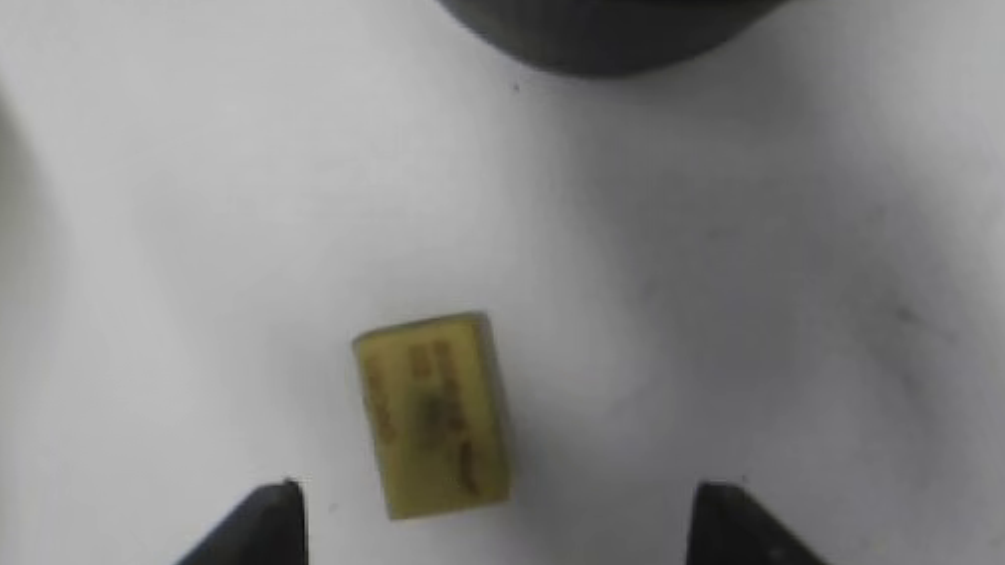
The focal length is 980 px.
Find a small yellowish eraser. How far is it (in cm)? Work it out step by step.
Position in the image: (428, 373)
Opposite edges: (419, 324), (453, 509)
Size in pixels = √((453 - 419)² + (509 - 324)²) = 188 px
True size ≈ 3.3 cm
Depth = focal length · true size / size in pixels = 980 · 3.3 / 188 = 17.2 cm
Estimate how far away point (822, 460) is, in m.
0.174
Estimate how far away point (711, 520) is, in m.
0.106
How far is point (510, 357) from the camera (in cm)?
17.6
